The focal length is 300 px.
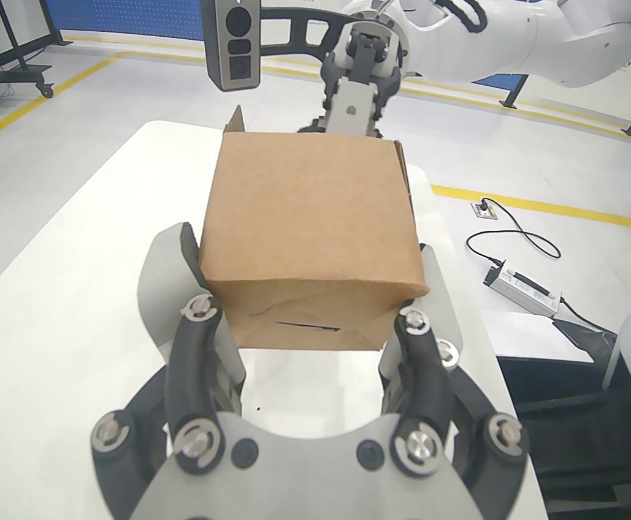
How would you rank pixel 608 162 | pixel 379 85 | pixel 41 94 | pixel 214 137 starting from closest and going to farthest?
pixel 379 85, pixel 214 137, pixel 41 94, pixel 608 162

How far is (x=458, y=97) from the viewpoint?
2.726 meters

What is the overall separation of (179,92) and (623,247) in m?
2.985

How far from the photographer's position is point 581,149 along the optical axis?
2.295 m

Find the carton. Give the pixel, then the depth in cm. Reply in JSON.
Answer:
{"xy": [308, 211], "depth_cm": 10.9}

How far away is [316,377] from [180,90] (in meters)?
2.456

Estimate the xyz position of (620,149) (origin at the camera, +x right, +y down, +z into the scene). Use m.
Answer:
(2.753, -0.986, 2.444)

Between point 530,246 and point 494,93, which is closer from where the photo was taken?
point 530,246

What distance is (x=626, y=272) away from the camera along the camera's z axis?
4.632 feet

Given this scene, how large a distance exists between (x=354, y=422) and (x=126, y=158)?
1.758 ft

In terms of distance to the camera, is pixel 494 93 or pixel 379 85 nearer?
pixel 379 85

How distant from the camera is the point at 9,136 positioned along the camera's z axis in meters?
1.482

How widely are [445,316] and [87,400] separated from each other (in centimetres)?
31.6

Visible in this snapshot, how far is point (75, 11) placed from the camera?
2316 mm

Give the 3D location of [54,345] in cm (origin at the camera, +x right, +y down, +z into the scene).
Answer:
(-26.3, 8.7, 28.1)

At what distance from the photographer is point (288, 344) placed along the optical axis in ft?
0.466

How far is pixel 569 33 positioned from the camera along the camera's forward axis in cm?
28.1

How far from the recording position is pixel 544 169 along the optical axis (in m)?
1.989
